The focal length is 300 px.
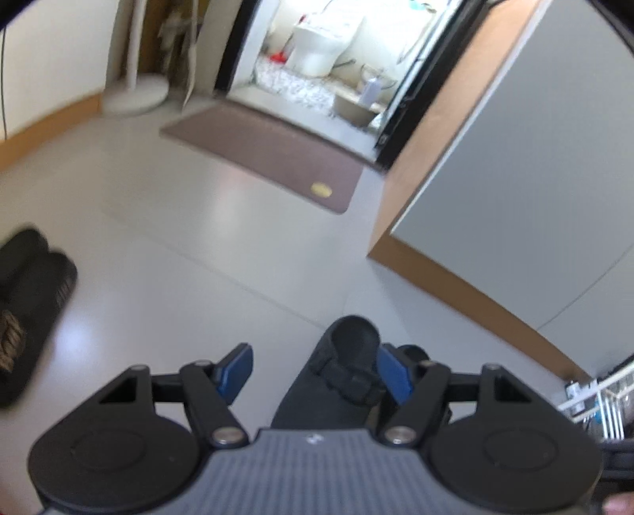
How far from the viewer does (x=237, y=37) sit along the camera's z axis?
73.0 cm

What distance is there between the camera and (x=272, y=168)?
2.348 feet

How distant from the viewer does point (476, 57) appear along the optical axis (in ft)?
1.433

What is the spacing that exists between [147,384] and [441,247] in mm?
567

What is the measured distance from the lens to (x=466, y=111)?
1.271 ft

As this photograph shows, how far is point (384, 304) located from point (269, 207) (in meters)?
0.318

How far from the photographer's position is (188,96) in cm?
77.1

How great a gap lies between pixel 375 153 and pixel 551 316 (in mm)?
813

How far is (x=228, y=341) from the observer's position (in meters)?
0.404

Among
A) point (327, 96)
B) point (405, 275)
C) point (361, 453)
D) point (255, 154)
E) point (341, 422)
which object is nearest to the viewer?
point (361, 453)

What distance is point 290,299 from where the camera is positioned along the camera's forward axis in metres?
0.492

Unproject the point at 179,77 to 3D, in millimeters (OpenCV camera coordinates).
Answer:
(-515, -771, 826)

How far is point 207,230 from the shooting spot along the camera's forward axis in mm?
512

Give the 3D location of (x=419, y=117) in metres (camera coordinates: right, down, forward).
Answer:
(0.332, -0.519, 0.788)

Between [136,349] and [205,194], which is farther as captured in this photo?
[205,194]

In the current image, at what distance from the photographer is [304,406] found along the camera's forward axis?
1.105 ft

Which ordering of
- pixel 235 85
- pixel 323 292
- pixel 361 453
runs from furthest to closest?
pixel 235 85, pixel 323 292, pixel 361 453

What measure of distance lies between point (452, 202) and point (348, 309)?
27.5 cm

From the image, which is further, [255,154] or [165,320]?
[255,154]

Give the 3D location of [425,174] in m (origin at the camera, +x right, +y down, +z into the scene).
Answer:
(0.198, -0.189, 0.475)

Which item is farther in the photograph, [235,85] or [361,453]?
[235,85]

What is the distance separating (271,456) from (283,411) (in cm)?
31.8

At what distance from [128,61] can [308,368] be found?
1.036 m
